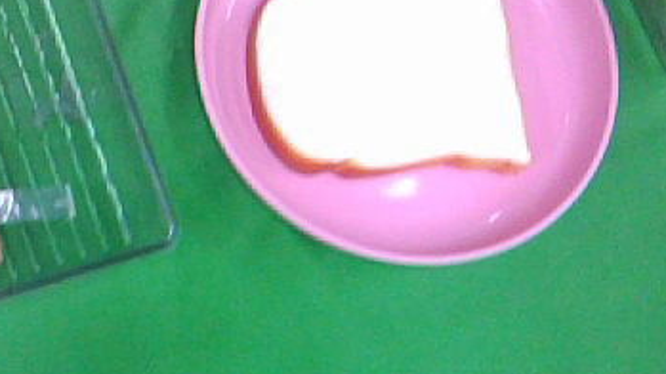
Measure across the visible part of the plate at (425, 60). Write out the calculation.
Actual span ≈ 20.8 cm
Edges: (197, 60), (615, 60)
Apparent span = 615 - 197 = 418 px
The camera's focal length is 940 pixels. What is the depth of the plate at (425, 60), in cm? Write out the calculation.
Depth = focal length * actual span / apparent span = 940 * 20.8 / 418 = 46.8 cm
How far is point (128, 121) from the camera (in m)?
0.450
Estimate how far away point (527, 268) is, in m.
0.477
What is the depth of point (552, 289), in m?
0.477
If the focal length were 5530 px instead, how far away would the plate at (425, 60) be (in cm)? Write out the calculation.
Depth = focal length * actual span / apparent span = 5530 * 20.8 / 418 = 275.2 cm
